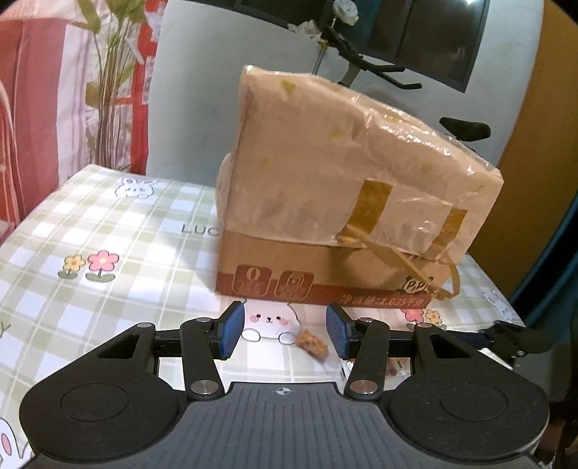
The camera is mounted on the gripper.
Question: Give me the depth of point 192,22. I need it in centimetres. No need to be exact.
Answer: That's 77 centimetres.

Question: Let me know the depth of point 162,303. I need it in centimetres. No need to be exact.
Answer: The camera is 26 centimetres from point 162,303.

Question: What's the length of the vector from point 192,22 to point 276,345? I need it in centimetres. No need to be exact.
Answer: Approximately 119 centimetres.

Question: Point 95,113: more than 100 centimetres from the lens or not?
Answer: No.

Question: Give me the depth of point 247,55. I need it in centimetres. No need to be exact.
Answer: Approximately 108 centimetres.

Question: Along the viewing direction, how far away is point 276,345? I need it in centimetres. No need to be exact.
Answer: The depth is 25 centimetres.

